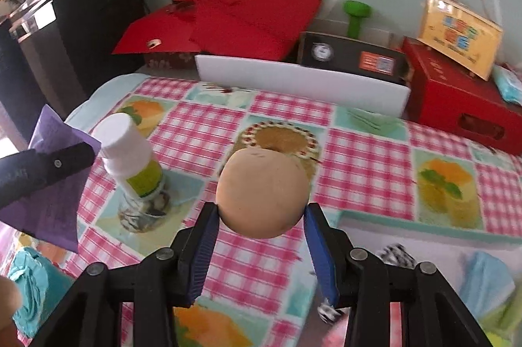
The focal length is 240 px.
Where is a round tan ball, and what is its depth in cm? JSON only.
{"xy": [261, 196], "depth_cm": 11.6}
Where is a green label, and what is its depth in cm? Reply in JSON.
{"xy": [144, 182], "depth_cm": 24.3}
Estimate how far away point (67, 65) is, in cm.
50.9
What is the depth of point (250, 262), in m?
0.213
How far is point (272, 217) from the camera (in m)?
0.113
